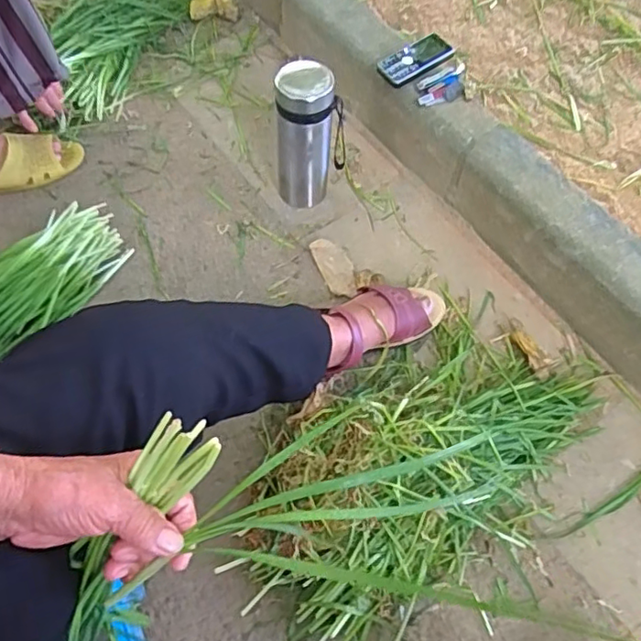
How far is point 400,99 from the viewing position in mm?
981

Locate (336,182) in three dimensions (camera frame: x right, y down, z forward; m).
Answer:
(0.028, -0.245, 1.038)

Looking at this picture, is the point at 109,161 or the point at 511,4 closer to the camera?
the point at 109,161

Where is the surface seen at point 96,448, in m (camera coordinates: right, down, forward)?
(-0.154, 0.088, 0.403)

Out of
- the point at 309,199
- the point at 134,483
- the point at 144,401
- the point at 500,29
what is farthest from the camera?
the point at 500,29

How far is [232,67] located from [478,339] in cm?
74.0

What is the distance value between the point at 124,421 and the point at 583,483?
2.110 ft

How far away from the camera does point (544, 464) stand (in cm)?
79.0

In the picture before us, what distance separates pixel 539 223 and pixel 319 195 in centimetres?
36.1

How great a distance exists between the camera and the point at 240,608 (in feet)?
2.335

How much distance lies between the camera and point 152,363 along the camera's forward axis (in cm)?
44.8

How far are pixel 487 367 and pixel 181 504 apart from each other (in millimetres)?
583

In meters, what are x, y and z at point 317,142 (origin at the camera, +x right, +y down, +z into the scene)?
(-0.005, -0.269, 0.884)

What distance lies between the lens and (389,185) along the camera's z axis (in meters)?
1.046

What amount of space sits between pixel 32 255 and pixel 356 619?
68.1 cm

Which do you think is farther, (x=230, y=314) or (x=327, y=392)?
(x=327, y=392)

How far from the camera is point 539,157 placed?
2.945 feet

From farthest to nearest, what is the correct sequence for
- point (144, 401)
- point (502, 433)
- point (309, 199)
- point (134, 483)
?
1. point (309, 199)
2. point (502, 433)
3. point (144, 401)
4. point (134, 483)

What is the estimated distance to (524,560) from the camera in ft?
2.461

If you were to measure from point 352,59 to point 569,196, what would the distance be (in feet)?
1.482

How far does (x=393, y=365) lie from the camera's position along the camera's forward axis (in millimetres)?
868

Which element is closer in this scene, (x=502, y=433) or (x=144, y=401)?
(x=144, y=401)

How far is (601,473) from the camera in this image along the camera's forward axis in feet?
2.640
